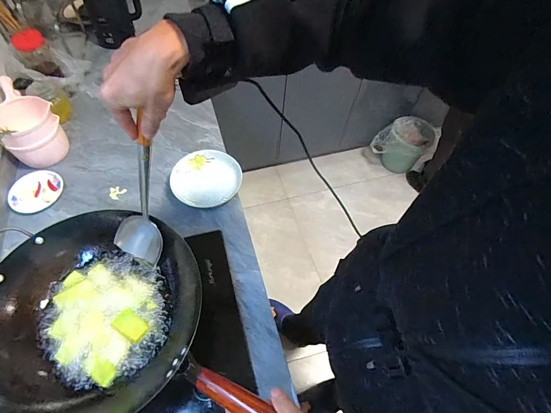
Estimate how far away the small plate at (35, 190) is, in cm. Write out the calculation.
Endpoints: (8, 192), (62, 192)
True size ≈ 14.3 cm
Size in pixels = 62 - 8 = 54 px
Focal length ≈ 320 px
Depth = focal length × true size / size in pixels = 320 × 14.3 / 54 = 84.7 cm
